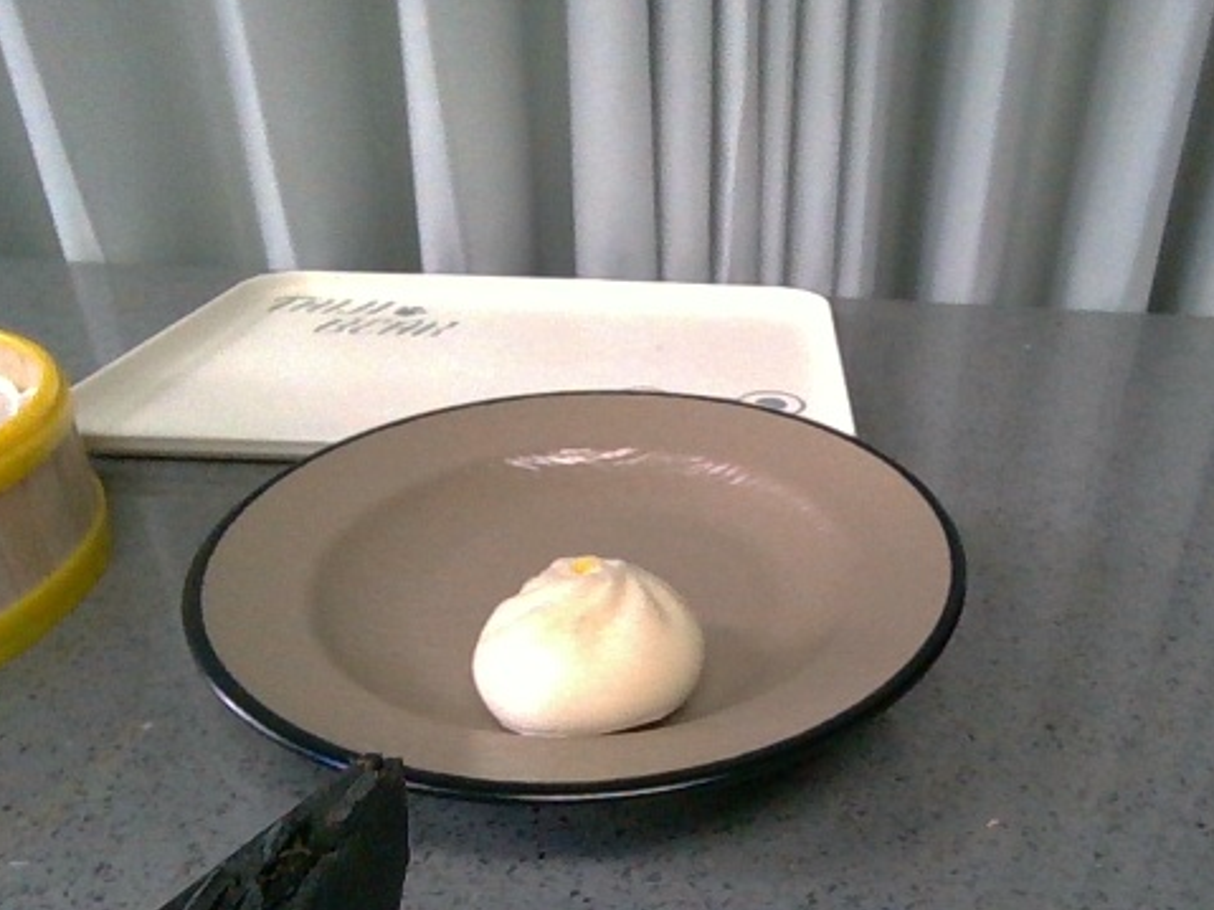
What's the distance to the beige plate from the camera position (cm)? 34.7
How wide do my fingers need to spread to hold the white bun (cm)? 5.6
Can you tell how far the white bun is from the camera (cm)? 23.8
